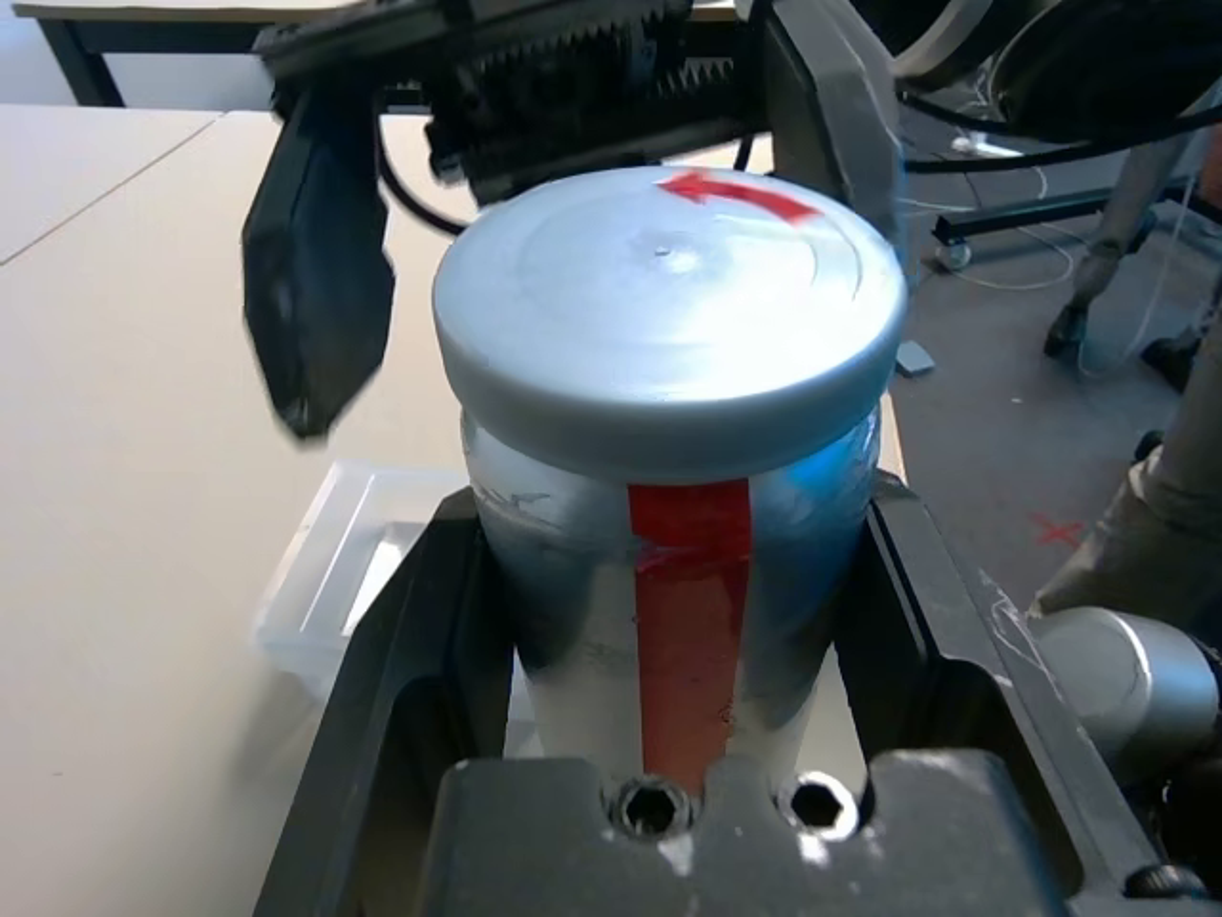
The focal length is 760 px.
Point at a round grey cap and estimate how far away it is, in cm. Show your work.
Location: (652, 325)
Edges: (436, 324), (900, 324)
Apparent span = 900 - 436 = 464 px
Physical span ~ 4.9 cm
Depth = focal length * physical span / apparent span = 760 * 4.9 / 464 = 8.0 cm
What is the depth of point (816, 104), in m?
0.129
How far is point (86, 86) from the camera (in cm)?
133.5
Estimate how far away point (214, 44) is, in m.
1.197
